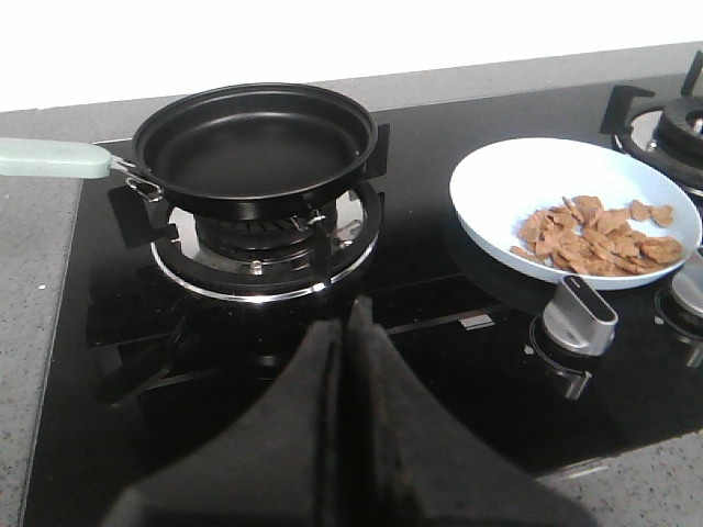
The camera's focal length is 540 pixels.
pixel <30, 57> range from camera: 55.6 cm.
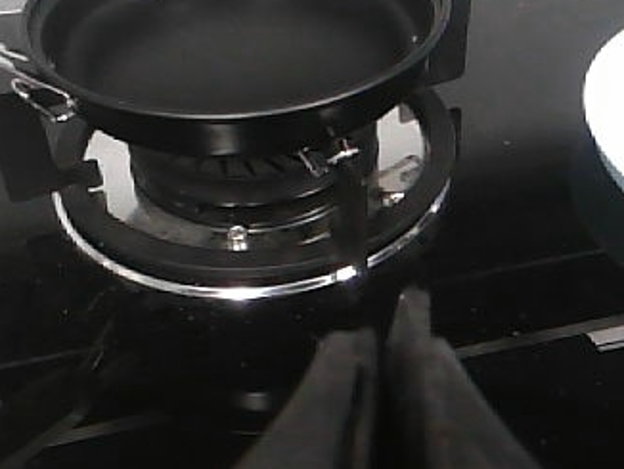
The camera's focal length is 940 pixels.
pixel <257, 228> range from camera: 37.8 cm.
